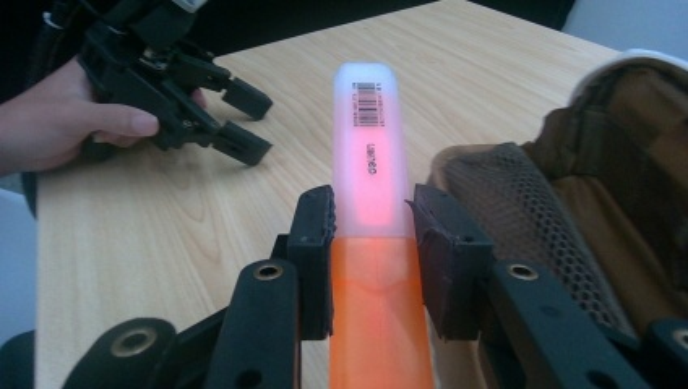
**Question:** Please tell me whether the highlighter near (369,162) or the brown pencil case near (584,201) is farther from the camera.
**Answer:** The farther one is the brown pencil case.

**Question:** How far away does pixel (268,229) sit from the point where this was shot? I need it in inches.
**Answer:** 9 in.

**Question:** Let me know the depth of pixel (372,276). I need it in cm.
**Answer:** 8 cm.

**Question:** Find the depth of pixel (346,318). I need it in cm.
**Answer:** 8 cm or so.

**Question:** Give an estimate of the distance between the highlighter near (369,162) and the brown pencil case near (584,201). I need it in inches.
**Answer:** That's roughly 7 in.

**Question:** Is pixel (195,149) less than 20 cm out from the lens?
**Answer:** No.

